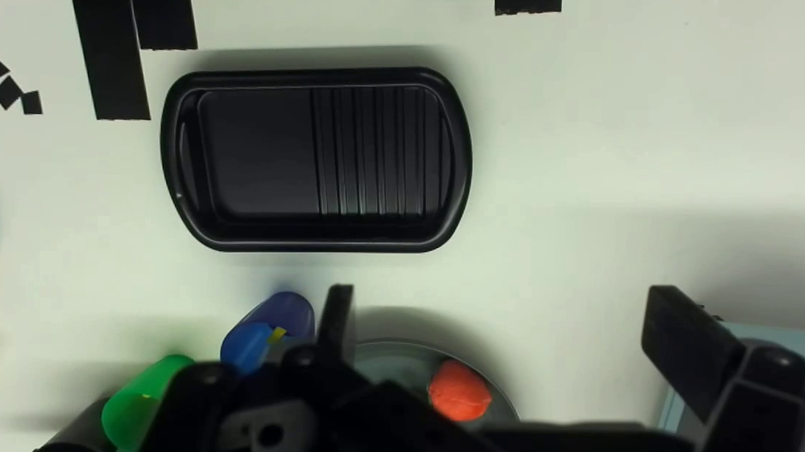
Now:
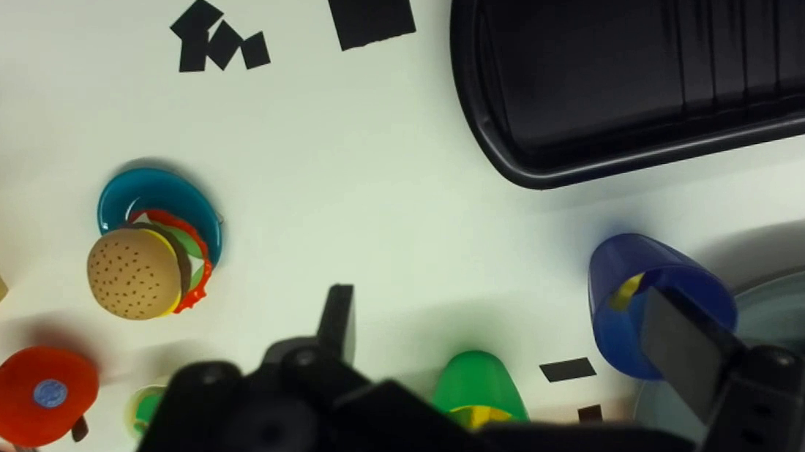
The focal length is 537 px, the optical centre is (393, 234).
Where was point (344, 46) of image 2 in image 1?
[98, 116]
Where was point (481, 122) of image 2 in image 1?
[177, 196]
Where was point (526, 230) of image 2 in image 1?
[220, 274]
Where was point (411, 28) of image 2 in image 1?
[147, 117]
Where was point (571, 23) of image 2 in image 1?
[254, 143]
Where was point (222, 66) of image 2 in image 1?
[5, 107]
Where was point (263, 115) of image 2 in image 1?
[33, 149]
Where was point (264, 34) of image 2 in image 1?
[39, 93]
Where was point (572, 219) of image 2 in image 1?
[251, 274]
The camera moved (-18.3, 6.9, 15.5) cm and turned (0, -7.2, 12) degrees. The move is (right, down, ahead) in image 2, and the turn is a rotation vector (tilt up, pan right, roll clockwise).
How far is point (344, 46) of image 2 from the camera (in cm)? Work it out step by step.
Same point in image 1: (98, 116)
Lens distortion: small
With the camera's turn undone = (98, 116) rotated by (0, 7.2, -12) degrees = (164, 176)
Shift in x = 164 - 344 = -180 px
Pixels from centre = 164 - 393 = -229 px
Depth = (focal length * move right - pixels from centre * move ahead) / shift = (537 * (-18.3) - (-229) * 15.5) / (-180) = (-9827.1 - (-3549.5)) / (-180) = -6277.6 / (-180) = 34.9 cm
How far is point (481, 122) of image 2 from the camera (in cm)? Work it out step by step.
Same point in image 1: (177, 196)
Lens distortion: small
With the camera's turn undone = (177, 196) rotated by (0, 7.2, -12) degrees = (249, 235)
Shift in x = 249 - 481 = -232 px
Pixels from centre = 249 - 393 = -144 px
Depth = (focal length * move right - pixels from centre * move ahead) / shift = (537 * (-18.3) - (-144) * 15.5) / (-232) = (-9827.1 - (-2232)) / (-232) = -7595.1 / (-232) = 32.7 cm
